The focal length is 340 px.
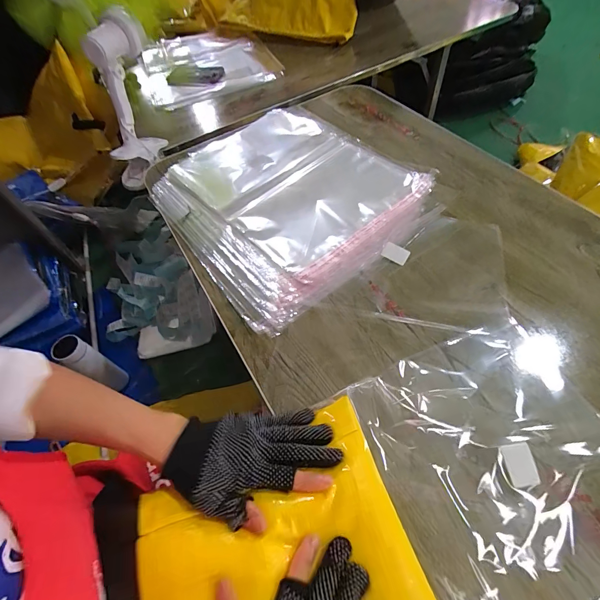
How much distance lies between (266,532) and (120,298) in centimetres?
96.8

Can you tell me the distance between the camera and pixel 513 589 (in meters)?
0.30

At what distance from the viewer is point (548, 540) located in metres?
0.31

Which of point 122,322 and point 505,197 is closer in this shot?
point 505,197

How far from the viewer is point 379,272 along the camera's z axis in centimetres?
51.6

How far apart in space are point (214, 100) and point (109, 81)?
0.30 metres

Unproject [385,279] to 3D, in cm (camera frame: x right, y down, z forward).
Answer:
(12.8, -3.1, 50.6)

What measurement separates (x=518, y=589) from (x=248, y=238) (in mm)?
531

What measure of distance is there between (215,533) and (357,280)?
359mm

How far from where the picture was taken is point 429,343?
17.06 inches

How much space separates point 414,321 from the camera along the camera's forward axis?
46.1 cm

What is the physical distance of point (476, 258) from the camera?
0.51 meters

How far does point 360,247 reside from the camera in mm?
541

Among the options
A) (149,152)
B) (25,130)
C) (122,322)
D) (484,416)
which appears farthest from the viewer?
(25,130)

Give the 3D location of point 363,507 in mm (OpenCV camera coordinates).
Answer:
(59, 193, 314)

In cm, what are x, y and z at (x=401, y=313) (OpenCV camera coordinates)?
(14.2, 2.0, 47.2)

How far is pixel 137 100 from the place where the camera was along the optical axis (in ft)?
3.09

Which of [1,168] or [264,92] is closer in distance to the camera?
[264,92]

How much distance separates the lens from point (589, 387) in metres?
0.39

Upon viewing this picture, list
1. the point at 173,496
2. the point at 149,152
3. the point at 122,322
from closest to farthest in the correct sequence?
the point at 173,496, the point at 149,152, the point at 122,322

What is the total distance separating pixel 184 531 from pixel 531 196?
0.70m

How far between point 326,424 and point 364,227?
13.01 inches

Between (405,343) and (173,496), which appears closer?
(173,496)
